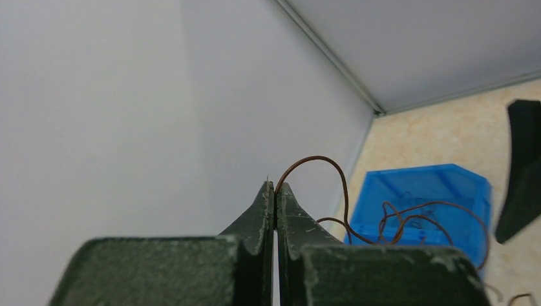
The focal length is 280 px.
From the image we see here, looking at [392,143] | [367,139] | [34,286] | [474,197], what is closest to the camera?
[34,286]

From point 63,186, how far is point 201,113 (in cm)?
32.1

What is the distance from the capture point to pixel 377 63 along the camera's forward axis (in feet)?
2.868

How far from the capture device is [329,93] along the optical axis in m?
0.934

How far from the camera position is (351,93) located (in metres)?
0.987

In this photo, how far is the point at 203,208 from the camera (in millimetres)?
673

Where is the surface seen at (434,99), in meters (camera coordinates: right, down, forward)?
(0.499, -0.164, 0.831)

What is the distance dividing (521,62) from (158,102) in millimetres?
879

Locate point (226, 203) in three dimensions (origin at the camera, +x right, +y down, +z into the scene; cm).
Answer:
(-11.1, 12.6, 70.7)

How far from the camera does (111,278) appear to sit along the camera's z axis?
0.032m

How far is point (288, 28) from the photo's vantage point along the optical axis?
868mm

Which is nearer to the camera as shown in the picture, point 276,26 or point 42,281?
point 42,281

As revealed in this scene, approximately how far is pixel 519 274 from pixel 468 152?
0.285 m

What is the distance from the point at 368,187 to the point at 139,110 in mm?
560

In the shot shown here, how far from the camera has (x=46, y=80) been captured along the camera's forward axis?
21.30 inches

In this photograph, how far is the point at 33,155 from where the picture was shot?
0.518 metres

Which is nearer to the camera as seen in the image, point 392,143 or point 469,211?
point 469,211

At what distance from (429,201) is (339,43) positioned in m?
0.544

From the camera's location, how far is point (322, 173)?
881 millimetres

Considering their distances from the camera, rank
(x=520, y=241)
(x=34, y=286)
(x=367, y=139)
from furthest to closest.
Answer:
1. (x=367, y=139)
2. (x=34, y=286)
3. (x=520, y=241)

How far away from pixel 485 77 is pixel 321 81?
0.453m

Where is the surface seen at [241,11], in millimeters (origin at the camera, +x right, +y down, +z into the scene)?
(-82, -399, 788)

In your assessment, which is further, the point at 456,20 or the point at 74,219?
the point at 456,20
